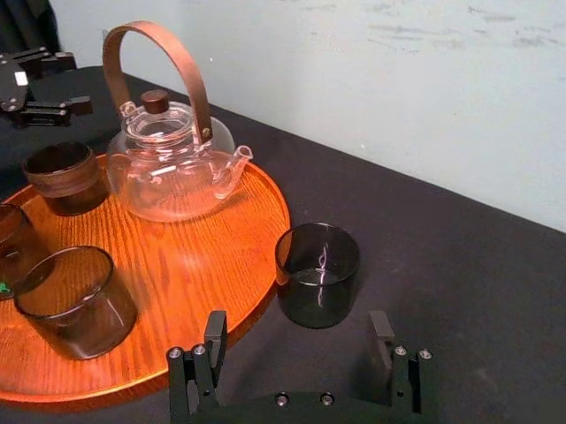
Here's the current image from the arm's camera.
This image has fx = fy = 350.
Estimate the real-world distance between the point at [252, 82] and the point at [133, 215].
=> It comes to 10.9 inches.
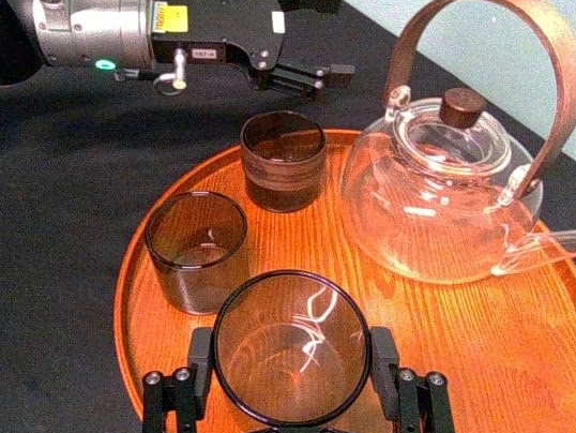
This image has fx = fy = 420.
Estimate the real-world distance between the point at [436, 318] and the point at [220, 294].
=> It comes to 5.9 inches.
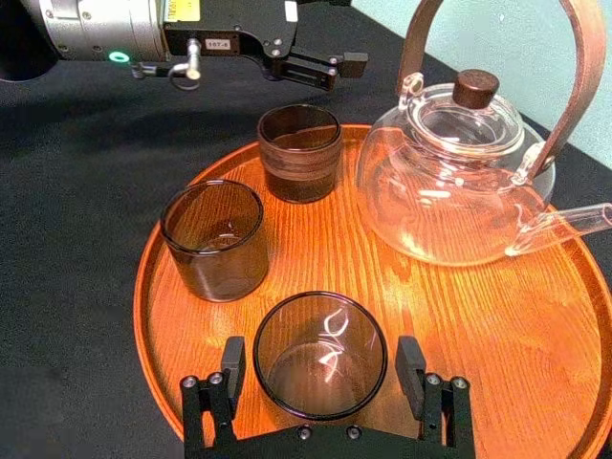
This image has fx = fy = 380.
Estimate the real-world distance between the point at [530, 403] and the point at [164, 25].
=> It comes to 13.8 inches.
